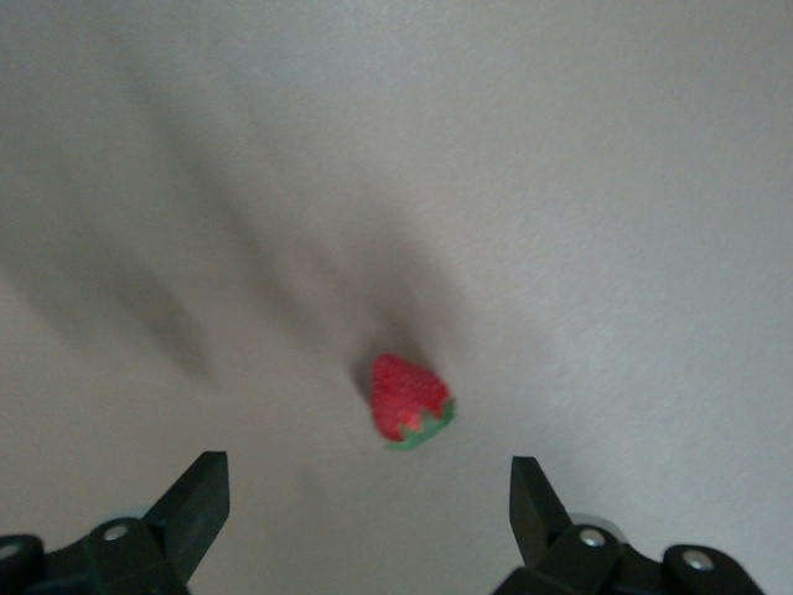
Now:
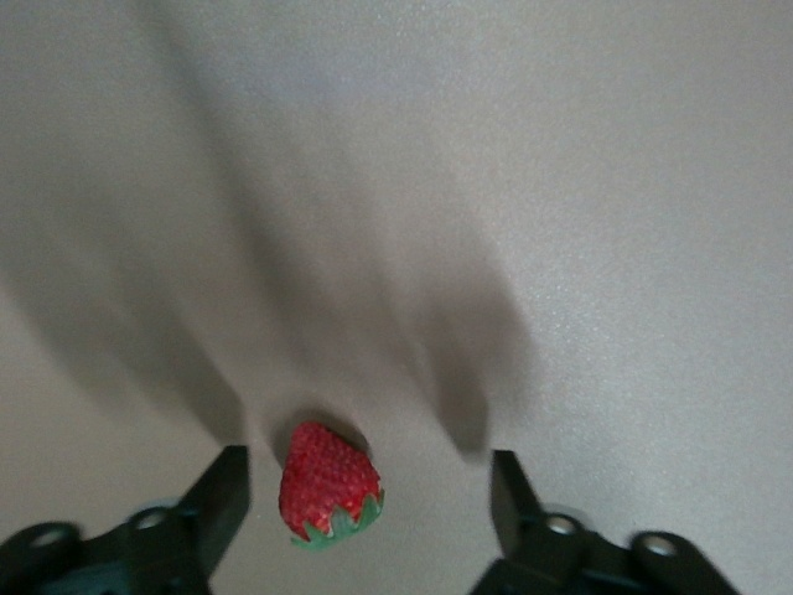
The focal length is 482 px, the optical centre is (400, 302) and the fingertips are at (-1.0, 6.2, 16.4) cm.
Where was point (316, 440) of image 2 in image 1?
[394, 364]
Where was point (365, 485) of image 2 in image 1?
[443, 391]
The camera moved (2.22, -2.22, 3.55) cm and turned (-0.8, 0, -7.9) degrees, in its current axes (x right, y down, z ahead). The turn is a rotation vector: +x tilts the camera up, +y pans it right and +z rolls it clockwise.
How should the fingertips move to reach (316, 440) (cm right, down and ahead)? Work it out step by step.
Match in image 1: (394, 364)
Lens distortion: small
Corrected for the turn = (394, 364) rotated by (0.8, 0, 7.9) degrees = (386, 356)
Disparity in y = 356 - 440 = -84 px
Pixels from centre = 356 - 302 = 54 px
Depth = (focal length × move down - pixels from centre × move ahead) / disparity = (482 × (-2.22) - 54 × 3.55) / (-84) = (-1070.04 - 191.7) / (-84) = -1261.74 / (-84) = 15.0 cm
Right of the camera = (x - centre x) × depth / focal length = (316 - 400) × 15.0 / 482 = -2.6 cm
Down from the camera = (y - centre y) × depth / focal length = (440 - 302) × 15.0 / 482 = 4.3 cm
Offset = (right, down, depth) - fingertips = (-2.6, 4.3, 15.0) - (-1.0, 6.2, 16.4) = (-1.6, -1.9, -1.4) cm
If I closed now, would that point be between the fingertips? no
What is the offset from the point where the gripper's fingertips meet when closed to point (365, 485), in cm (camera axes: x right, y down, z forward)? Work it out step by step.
Match in image 1: (443, 391)
Lens distortion: small
Corrected for the turn = (443, 391) rotated by (0.8, 0, 7.9) degrees = (431, 389)
Disparity in y = 389 - 485 = -96 px
Pixels from centre = 389 - 302 = 87 px
Depth = (focal length × move down - pixels from centre × move ahead) / disparity = (482 × (-2.22) - 87 × 3.55) / (-96) = (-1070.04 - 308.85) / (-96) = -1378.89 / (-96) = 14.4 cm
Right of the camera = (x - centre x) × depth / focal length = (365 - 400) × 14.4 / 482 = -1.0 cm
Down from the camera = (y - centre y) × depth / focal length = (485 - 302) × 14.4 / 482 = 5.5 cm
Offset = (right, down, depth) - fingertips = (-1.0, 5.5, 14.4) - (-1.0, 6.2, 16.4) = (0.0, -0.7, -2.0) cm
If I closed now, would that point be between the fingertips? yes
